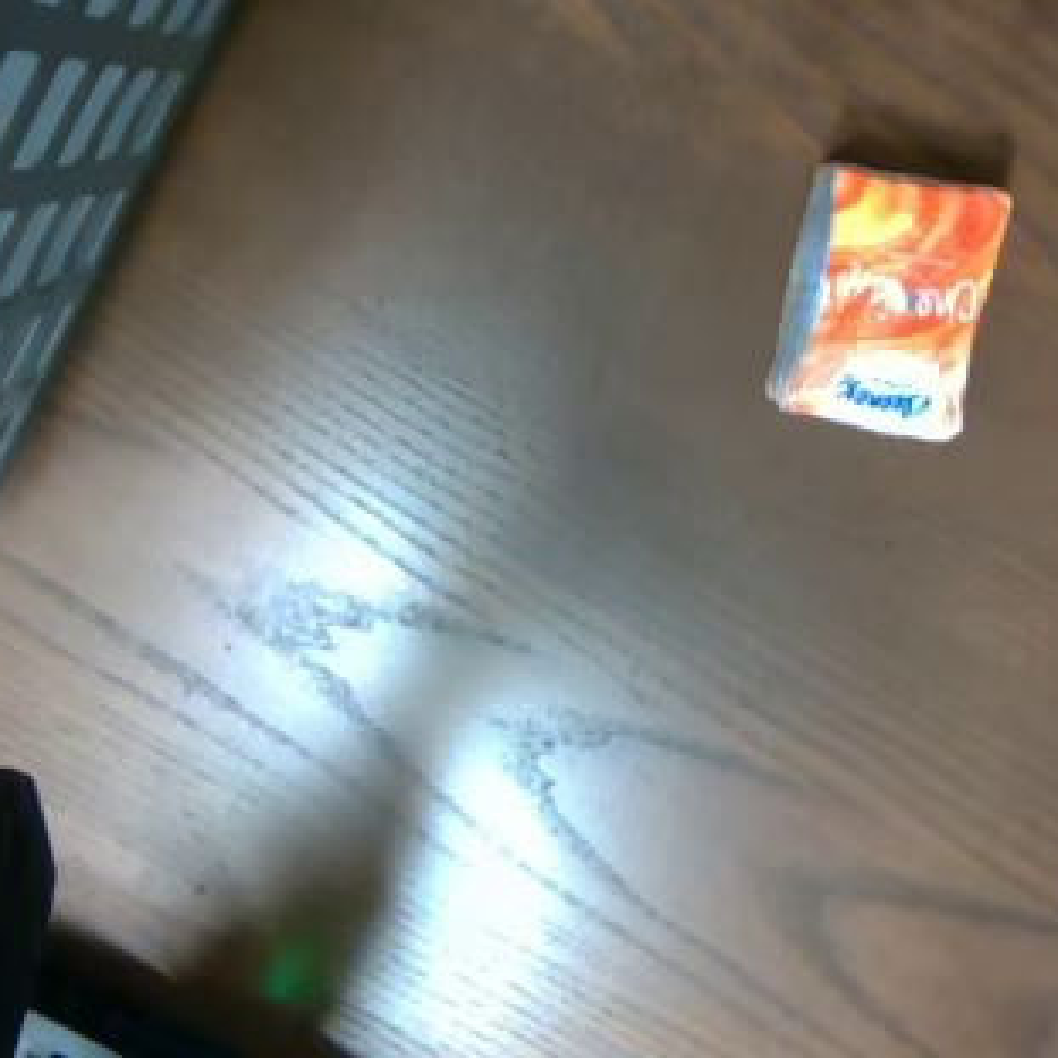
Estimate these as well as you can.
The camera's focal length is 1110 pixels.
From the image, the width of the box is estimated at 5.6 cm.
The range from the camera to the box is 31.8 cm.
